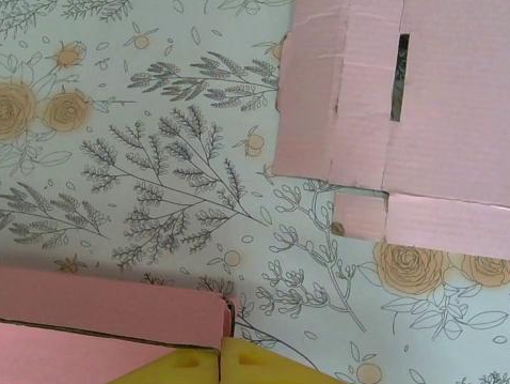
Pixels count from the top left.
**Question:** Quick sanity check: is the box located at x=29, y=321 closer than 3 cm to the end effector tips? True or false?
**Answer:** False.

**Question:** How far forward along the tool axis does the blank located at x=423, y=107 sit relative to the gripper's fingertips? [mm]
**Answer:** 159

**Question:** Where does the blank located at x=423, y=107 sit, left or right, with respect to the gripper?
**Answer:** right

